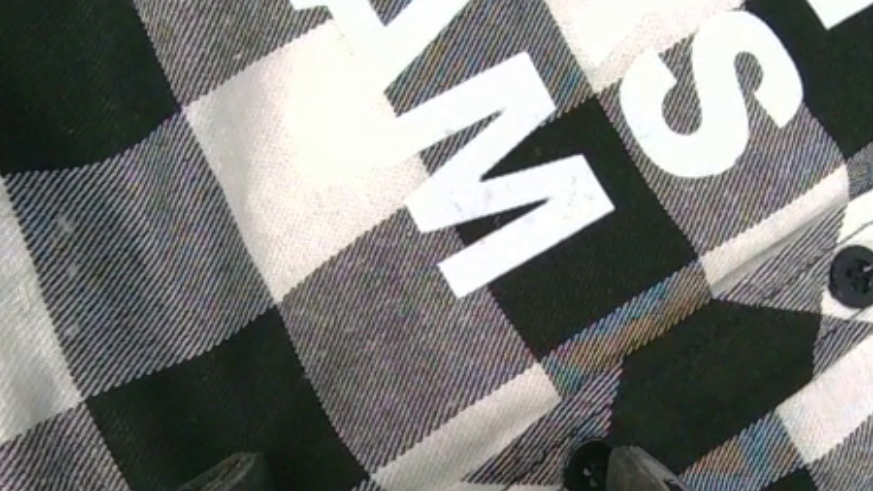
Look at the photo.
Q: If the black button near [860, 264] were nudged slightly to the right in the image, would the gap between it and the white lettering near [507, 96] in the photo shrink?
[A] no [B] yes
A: [A]
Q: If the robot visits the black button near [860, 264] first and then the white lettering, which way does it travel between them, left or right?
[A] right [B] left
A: [B]
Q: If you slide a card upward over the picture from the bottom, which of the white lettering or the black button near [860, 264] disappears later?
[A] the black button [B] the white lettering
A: [B]
